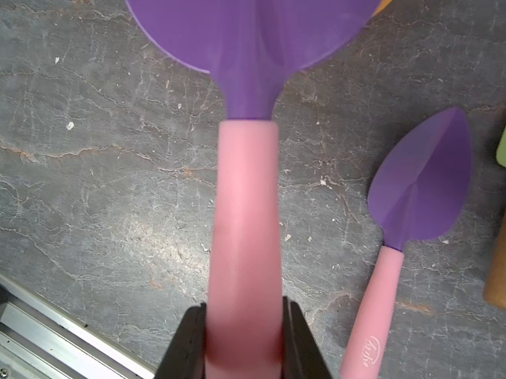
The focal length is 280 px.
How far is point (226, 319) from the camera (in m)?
0.075
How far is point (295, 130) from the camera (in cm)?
24.2
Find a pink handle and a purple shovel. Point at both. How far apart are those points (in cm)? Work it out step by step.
Pink handle: pixel (362, 361), depth ~ 20.6 cm
Purple shovel: pixel (422, 178), depth ~ 22.5 cm
Gap across the image ~ 13.9 cm
Depth gap = 22.5 - 20.6 = 1.9 cm
Distance = sqrt(gap across the image**2 + depth gap**2) = sqrt(13.9**2 + 1.9**2) = 14.0 cm
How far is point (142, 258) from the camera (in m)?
0.258
